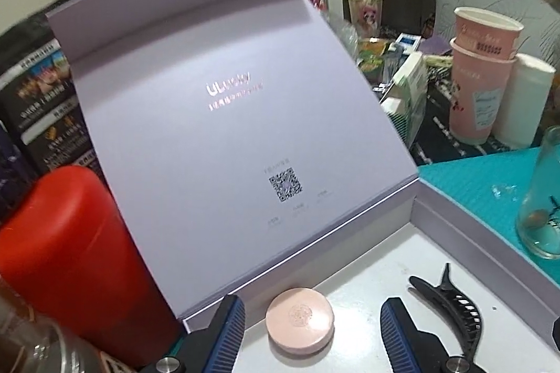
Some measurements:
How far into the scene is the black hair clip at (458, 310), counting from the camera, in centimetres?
21.9 centimetres

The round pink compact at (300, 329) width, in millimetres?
49 millimetres

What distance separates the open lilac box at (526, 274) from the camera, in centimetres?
20.2 centimetres

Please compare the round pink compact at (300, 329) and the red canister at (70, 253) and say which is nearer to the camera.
the red canister

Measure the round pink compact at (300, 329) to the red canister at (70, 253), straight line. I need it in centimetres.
16.1 centimetres

